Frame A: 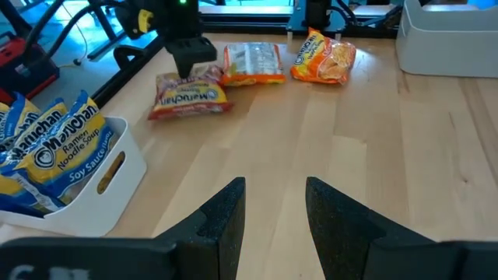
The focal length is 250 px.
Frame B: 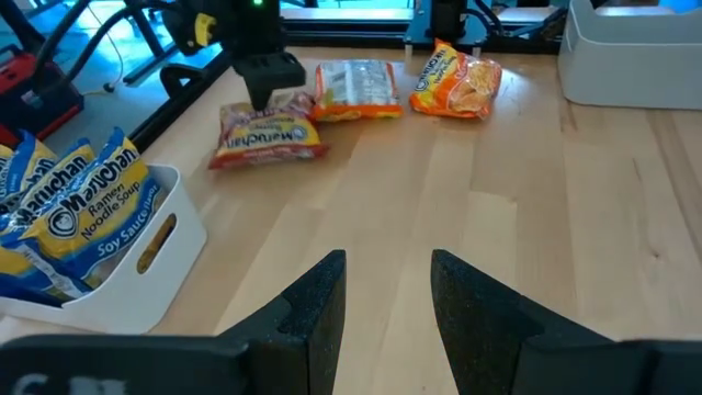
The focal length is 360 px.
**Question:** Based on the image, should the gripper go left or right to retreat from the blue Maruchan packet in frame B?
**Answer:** right

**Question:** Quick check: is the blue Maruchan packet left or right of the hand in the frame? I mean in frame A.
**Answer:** left

